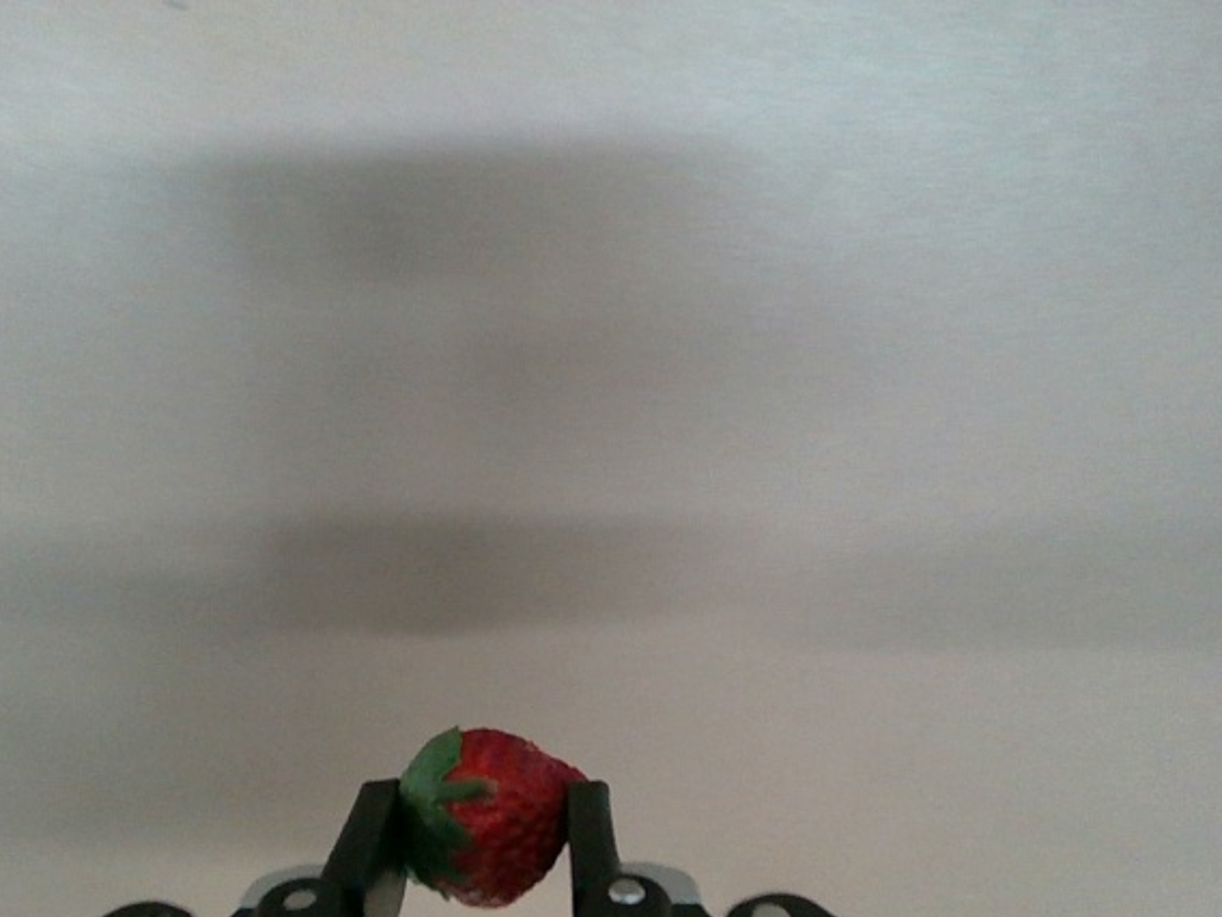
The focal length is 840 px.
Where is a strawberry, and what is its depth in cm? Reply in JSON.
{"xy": [493, 829], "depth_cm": 14.3}
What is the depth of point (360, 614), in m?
0.272
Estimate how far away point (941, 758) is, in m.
0.270
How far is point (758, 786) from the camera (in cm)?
28.3
